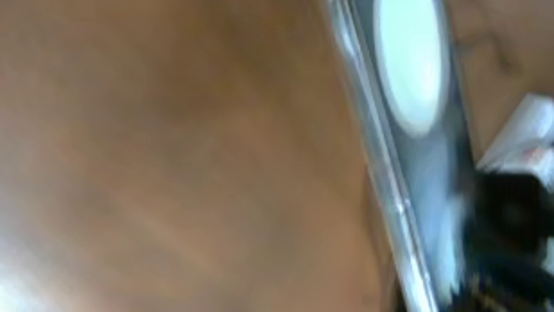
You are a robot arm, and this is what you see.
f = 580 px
**Question:** Checking: how far is pixel [42, 277] from my camera right now? Report lengths in centimeters. No need to be exact.
**Answer:** 33 cm

**Question:** Of pixel [375, 241] and pixel [92, 296], which is a longer way from the camera?
**Answer:** pixel [375, 241]

**Question:** Which is the more distant of pixel [289, 95] and pixel [547, 303]?
**Answer:** pixel [289, 95]

**Question:** Let me know whether pixel [515, 18] is farther from the camera than 80 cm. (Y/N)
**Answer:** N

**Question:** At what distance from the camera does pixel [230, 305] appear? Report lengths in centimeters. No need to be exact.
**Answer:** 48 cm

**Question:** How much distance lies between pixel [230, 305] and pixel [515, 18], point to point? Report lengths in centimeters. No need to be exact.
**Answer:** 40 cm

